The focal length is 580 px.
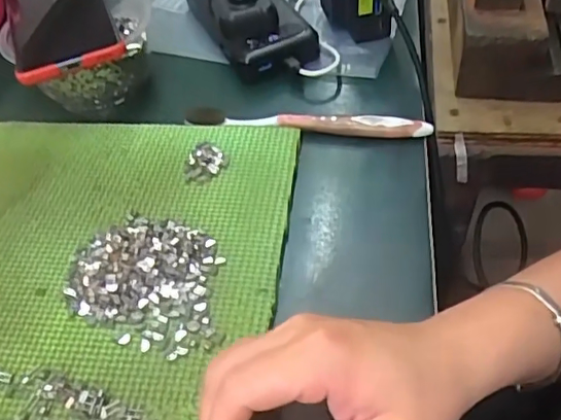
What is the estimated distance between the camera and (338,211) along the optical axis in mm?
382

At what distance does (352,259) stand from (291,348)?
0.127 meters

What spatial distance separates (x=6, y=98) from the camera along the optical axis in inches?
20.50

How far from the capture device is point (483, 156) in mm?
440

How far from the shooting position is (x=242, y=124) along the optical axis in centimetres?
43.9

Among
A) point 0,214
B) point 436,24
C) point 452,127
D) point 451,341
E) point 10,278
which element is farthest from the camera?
point 436,24

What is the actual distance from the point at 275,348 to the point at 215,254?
0.124 metres

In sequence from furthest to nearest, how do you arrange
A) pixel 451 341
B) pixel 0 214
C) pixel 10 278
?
pixel 0 214
pixel 10 278
pixel 451 341

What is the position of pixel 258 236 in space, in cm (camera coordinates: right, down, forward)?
(-1.3, 1.6, 36.7)

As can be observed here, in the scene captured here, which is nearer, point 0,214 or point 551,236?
point 0,214

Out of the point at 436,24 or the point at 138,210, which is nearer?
the point at 138,210

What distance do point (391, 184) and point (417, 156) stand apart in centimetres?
3.2

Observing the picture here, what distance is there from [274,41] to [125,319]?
0.857 feet

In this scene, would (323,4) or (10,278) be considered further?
(323,4)

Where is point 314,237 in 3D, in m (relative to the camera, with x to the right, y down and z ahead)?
(0.022, 0.017, 0.372)

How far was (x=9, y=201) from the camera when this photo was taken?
41.3 centimetres

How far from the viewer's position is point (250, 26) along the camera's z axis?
0.481 meters

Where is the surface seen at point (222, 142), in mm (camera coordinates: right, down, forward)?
(-41, -49, 423)

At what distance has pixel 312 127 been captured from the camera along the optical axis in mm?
429

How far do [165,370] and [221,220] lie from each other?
0.104 meters

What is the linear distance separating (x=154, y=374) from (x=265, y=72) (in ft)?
0.863

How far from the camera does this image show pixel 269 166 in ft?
1.326

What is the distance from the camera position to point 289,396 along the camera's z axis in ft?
0.760
